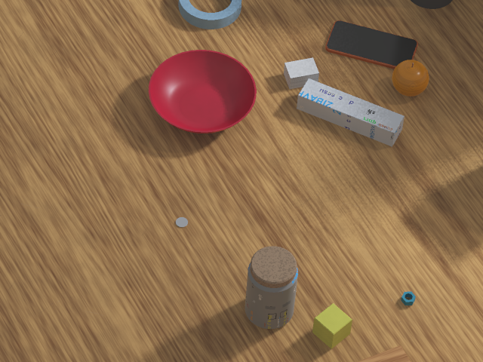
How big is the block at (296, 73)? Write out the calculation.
Actual size ≈ 5.5 cm
Opposite edges: (285, 76), (317, 70)
Size in the image = √((317 - 285)² + (76 - 70)²) = 33 px
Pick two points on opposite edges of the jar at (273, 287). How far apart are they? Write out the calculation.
Actual size ≈ 7.4 cm
Opposite edges: (247, 285), (296, 289)
Size in the image = √((296 - 247)² + (289 - 285)²) = 49 px
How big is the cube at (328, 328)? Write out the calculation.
Actual size ≈ 5.4 cm
Opposite edges: (320, 338), (343, 312)
Size in the image = √((343 - 320)² + (338 - 312)²) = 35 px
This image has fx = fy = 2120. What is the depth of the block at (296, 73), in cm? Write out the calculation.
Depth = focal length × actual size / size in the image = 2120 × 5.5 / 33 = 353.3 cm
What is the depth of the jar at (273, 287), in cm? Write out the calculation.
Depth = focal length × actual size / size in the image = 2120 × 7.4 / 49 = 320.2 cm
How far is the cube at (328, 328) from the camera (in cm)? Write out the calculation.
Depth = focal length × actual size / size in the image = 2120 × 5.4 / 35 = 327.1 cm
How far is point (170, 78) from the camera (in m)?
3.529
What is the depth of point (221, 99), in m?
3.527
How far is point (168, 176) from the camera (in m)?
3.428
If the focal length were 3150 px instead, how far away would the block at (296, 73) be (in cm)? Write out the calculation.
Depth = focal length × actual size / size in the image = 3150 × 5.5 / 33 = 525.0 cm
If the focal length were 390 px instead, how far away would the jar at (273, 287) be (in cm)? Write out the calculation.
Depth = focal length × actual size / size in the image = 390 × 7.4 / 49 = 58.9 cm
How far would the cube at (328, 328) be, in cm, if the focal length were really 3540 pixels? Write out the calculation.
Depth = focal length × actual size / size in the image = 3540 × 5.4 / 35 = 546.2 cm
